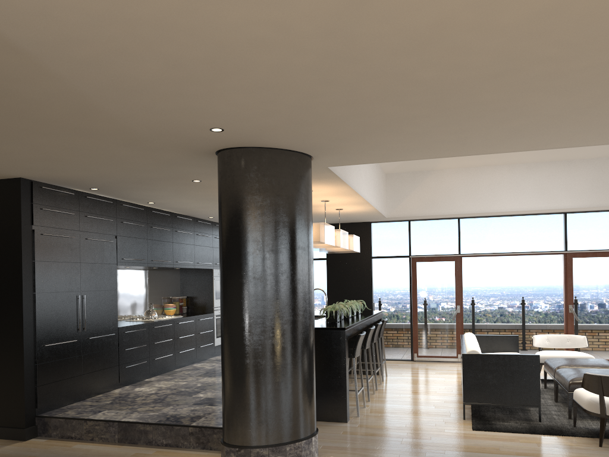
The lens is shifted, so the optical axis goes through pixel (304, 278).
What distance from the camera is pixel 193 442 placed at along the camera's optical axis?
5.07m

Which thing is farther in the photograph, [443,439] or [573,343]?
[573,343]

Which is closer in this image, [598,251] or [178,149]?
[178,149]

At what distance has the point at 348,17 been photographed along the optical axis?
89.0 inches

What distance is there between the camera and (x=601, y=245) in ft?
30.5

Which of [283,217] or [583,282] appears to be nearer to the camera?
[283,217]

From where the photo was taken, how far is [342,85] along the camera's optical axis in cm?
306

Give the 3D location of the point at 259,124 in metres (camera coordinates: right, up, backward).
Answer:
(-0.32, 1.11, -3.77)

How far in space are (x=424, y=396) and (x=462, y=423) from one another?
1378 millimetres

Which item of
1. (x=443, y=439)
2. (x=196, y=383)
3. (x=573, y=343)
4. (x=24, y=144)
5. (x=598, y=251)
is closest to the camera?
(x=24, y=144)

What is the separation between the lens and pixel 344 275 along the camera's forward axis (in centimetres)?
1049

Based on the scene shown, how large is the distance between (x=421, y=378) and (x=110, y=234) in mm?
5166

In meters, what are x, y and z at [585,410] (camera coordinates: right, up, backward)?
(2.74, -1.29, -5.12)

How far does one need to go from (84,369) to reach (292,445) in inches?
123

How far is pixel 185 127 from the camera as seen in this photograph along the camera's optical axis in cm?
381

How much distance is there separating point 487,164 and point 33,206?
7186mm

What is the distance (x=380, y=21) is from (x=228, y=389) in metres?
3.16

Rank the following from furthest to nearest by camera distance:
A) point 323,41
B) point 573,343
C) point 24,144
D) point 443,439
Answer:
point 573,343 → point 443,439 → point 24,144 → point 323,41

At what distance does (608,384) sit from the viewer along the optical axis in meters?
4.87

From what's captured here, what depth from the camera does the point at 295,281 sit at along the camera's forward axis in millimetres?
4565

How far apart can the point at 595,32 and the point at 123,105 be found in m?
2.65

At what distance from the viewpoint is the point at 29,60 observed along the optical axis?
2636 millimetres

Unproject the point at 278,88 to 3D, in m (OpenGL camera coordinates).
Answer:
(-0.15, 1.12, -3.09)
